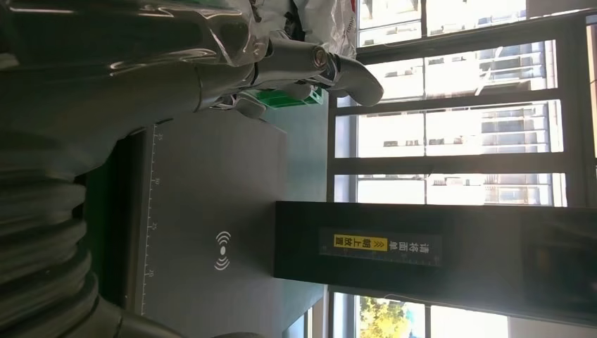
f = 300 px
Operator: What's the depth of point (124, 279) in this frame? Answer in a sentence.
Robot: The depth is 28 centimetres.
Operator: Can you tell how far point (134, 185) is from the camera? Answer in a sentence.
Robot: It's 29 centimetres away.
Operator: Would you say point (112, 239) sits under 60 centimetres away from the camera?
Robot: Yes
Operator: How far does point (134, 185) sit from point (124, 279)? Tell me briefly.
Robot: Straight line: 9 centimetres.
